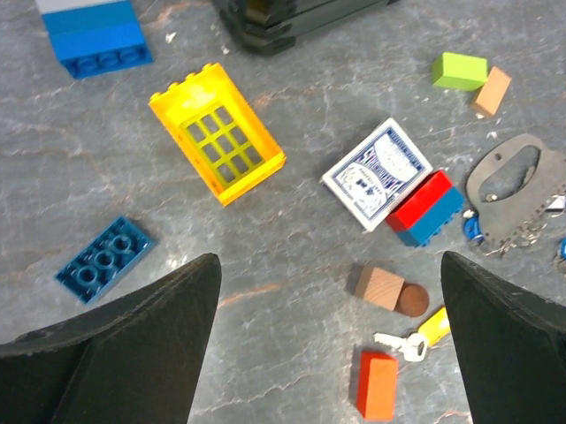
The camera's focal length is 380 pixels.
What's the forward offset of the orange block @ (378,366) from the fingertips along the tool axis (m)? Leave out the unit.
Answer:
0.024
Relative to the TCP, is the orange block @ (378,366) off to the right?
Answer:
yes
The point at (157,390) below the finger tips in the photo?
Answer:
yes
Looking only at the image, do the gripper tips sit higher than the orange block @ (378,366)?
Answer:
yes
